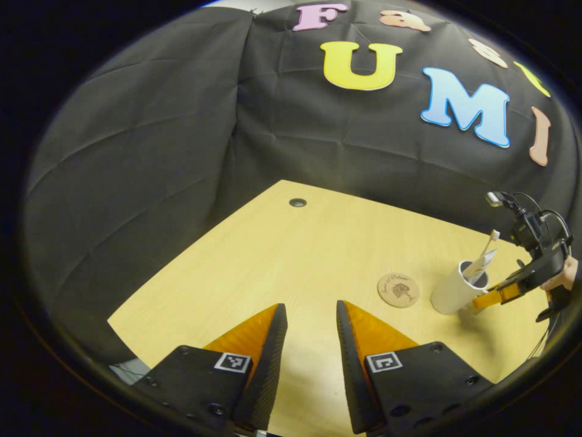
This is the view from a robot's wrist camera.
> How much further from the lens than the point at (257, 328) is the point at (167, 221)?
about 79.9 cm
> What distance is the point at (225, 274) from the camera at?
about 43.0 cm
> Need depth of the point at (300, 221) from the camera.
about 63.8 cm
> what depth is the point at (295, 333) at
about 30.5 cm
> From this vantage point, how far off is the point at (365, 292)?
about 38.6 cm
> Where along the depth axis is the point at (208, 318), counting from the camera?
about 31.6 cm
